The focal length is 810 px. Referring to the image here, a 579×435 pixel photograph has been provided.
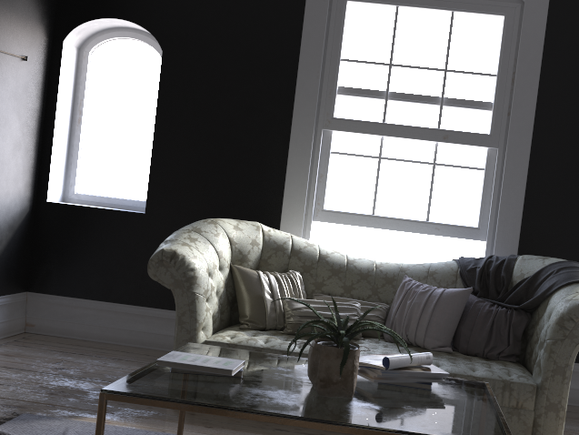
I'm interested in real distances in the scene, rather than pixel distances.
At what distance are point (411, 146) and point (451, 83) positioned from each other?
22.3 inches

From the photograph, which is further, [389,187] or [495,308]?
[389,187]

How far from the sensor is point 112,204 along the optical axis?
699 centimetres

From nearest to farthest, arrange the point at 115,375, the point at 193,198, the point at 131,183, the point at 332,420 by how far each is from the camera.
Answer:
the point at 332,420, the point at 115,375, the point at 193,198, the point at 131,183

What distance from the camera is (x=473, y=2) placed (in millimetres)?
6123

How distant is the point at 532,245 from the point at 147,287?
3090mm

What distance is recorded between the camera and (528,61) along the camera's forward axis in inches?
237

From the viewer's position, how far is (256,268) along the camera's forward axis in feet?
18.7

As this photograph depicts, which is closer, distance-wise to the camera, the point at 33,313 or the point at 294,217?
the point at 294,217

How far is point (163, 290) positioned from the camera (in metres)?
6.61

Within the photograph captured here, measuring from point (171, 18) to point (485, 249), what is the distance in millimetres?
3102

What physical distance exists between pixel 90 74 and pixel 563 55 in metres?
3.91

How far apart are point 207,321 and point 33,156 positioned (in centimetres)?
254

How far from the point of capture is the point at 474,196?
20.3ft

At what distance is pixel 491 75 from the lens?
612 cm

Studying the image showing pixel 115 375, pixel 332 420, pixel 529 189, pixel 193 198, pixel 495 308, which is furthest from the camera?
pixel 193 198

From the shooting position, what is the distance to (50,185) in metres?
6.79

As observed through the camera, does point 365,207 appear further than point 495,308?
Yes

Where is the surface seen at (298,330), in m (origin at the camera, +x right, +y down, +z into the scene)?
(0.04, 0.44, 3.09)

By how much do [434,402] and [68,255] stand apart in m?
4.32

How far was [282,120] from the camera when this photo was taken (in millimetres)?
6462

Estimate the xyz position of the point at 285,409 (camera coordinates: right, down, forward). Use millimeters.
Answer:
(-12, 671, 2814)

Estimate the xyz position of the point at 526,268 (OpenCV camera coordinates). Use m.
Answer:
(1.60, 0.34, 5.32)
